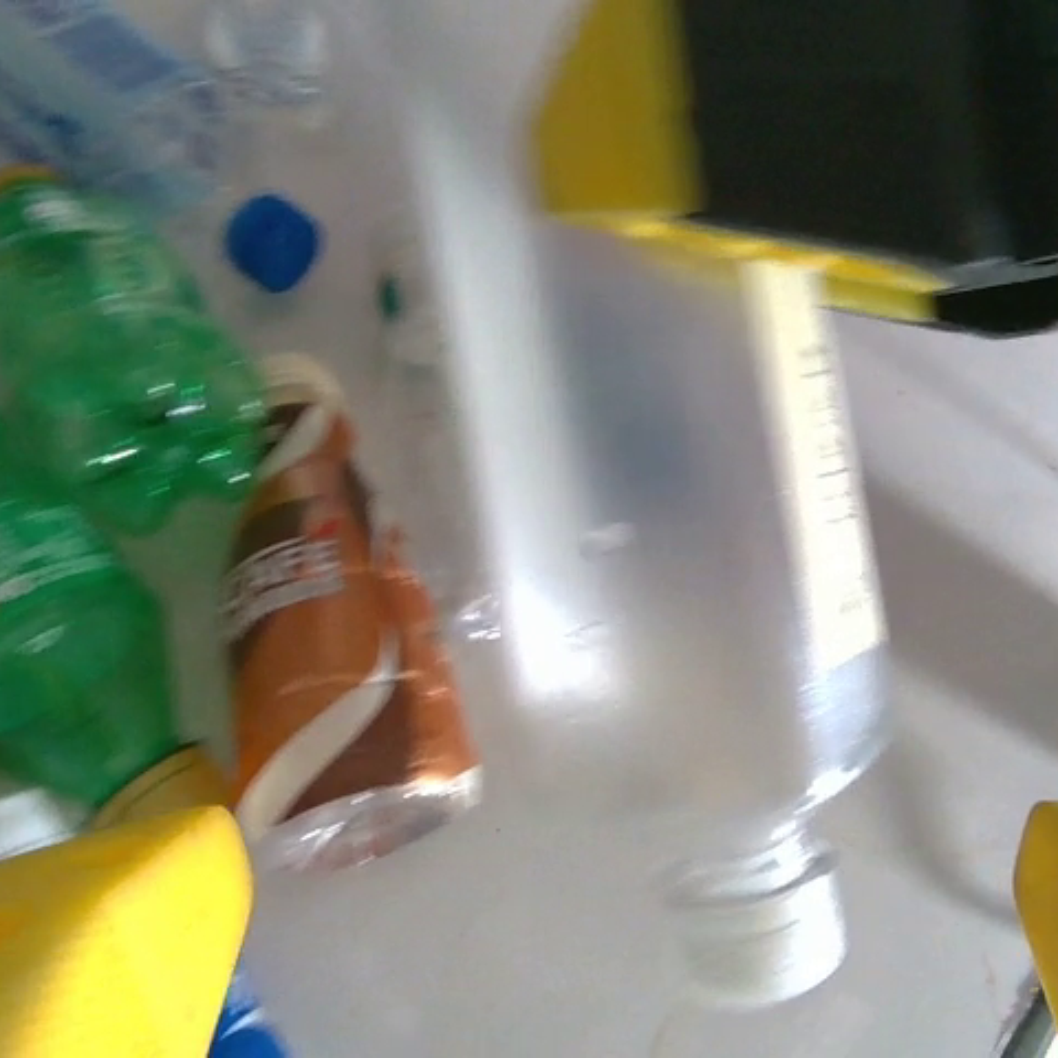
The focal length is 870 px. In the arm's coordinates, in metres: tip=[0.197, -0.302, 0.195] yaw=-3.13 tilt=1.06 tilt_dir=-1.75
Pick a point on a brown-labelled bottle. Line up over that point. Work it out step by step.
Brown-labelled bottle: at (329, 662)
Spot straight below the gripper: (424, 995)
Offset right in the image: about -0.039 m
Offset up in the image: about 0.067 m
Image right, in the arm's axes = (cos(yaw), sin(yaw)) = (cos(-3.13), sin(-3.13)) = (-1.000, -0.012)
Image up, in the arm's axes = (-sin(yaw), cos(yaw)) = (0.012, -1.000)
Move = offset right * image right + offset up * image up = -0.039 * (-1.000, -0.012) + 0.067 * (0.012, -1.000) = (0.040, -0.067) m
New position = tip + move = (0.197, -0.302) + (0.040, -0.067) = (0.237, -0.369) m
Distance to move = sqrt(0.040^2 + (-0.067)^2) = 0.078 m
Lined up before the move (within 0.02 m)? 0.078 >= 0.02, so no
